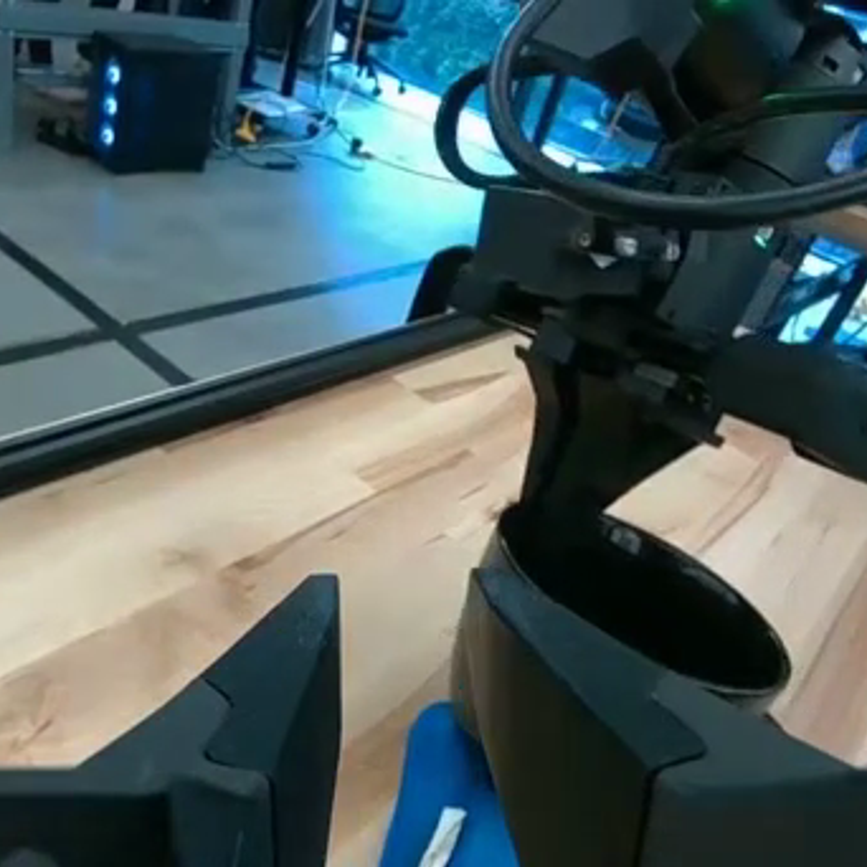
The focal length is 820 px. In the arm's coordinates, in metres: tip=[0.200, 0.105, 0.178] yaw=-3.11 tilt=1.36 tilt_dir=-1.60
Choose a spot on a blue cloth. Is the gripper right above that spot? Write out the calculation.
Blue cloth: pixel (444, 769)
Spot straight below the gripper: below the image
Error right in the image ~ 0.086 m
Error up in the image ~ 0.125 m
Image right, in the arm's axes = (cos(yaw), sin(yaw)) = (cos(-3.11), sin(-3.11)) = (-1.000, -0.032)
Image up, in the arm's axes = (-sin(yaw), cos(yaw)) = (0.032, -1.000)
Move = error right * image right + error up * image up = 0.086 * (-1.000, -0.032) + 0.125 * (0.032, -1.000) = (-0.082, -0.128) m
Target = tip + move = (0.200, 0.105) + (-0.082, -0.128) = (0.118, -0.023) m
Length of the move = sqrt((-0.082)**2 + (-0.128)**2) = 0.152 m
Lined up (within 0.02 m)? 0.152 >= 0.02, so no
